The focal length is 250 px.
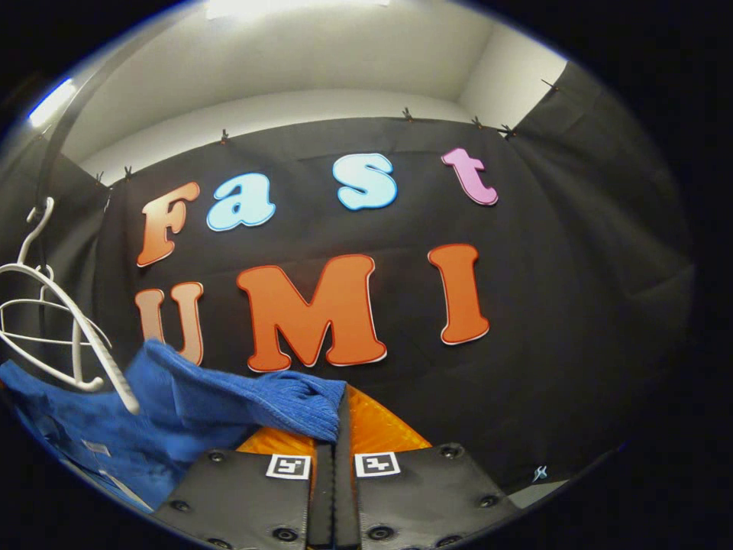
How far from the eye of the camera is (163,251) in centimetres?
62.4

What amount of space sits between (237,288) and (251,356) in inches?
8.72

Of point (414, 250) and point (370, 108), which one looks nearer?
point (414, 250)

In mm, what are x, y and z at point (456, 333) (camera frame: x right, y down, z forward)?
(249, 174, 611)

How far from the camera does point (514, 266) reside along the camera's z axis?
69.0 centimetres

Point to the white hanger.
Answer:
[66, 336]

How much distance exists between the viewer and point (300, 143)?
2.589ft

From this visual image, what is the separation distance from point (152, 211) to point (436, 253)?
1063 millimetres

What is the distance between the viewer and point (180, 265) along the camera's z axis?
24.40 inches

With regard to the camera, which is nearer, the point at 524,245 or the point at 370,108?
the point at 524,245

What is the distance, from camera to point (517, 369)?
58.8 centimetres

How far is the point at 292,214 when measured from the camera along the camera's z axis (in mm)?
691

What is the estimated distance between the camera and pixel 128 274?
1.925 feet

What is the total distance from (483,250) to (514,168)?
581 millimetres

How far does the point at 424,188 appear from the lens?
2.449 feet

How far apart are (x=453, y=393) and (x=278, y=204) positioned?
0.813 meters

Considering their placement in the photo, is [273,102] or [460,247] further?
[273,102]

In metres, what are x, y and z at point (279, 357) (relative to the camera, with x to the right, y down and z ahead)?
(-0.219, 0.243, 0.571)
